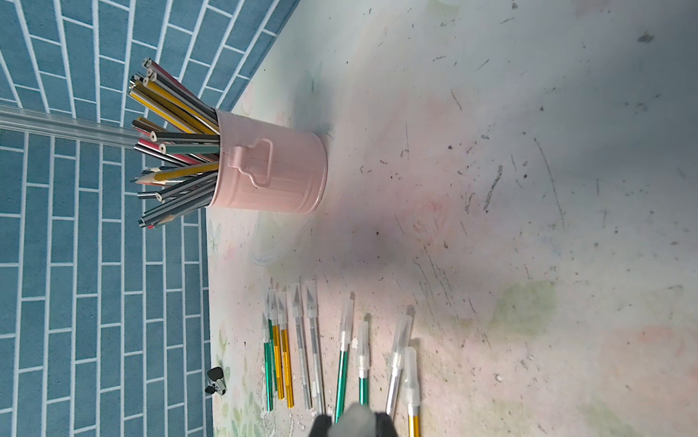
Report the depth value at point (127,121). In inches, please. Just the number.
27.5
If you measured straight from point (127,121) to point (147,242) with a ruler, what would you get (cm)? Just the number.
24.9
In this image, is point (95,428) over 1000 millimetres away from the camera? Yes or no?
no
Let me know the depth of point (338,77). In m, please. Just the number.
0.353
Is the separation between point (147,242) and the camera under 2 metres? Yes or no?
yes
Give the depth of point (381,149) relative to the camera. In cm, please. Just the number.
29.4
